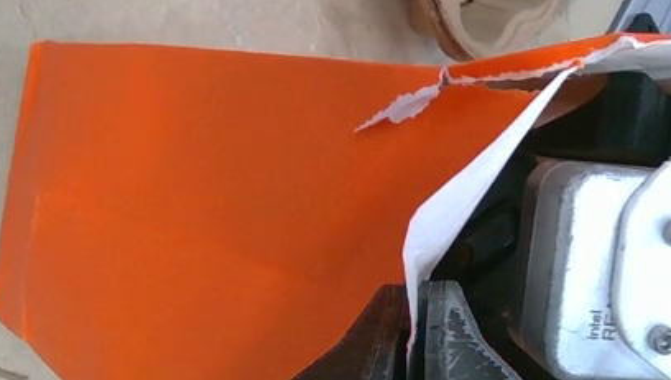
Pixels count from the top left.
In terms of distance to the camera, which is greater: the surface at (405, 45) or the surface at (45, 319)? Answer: The surface at (405, 45).
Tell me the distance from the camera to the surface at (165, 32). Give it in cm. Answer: 35.3 centimeters.
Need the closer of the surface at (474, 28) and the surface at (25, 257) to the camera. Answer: The surface at (25, 257).
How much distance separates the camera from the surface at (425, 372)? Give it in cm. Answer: 10.0 centimeters.
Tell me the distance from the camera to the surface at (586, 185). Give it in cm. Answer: 12.6 centimeters.
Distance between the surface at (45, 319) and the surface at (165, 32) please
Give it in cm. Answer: 15.2 centimeters.
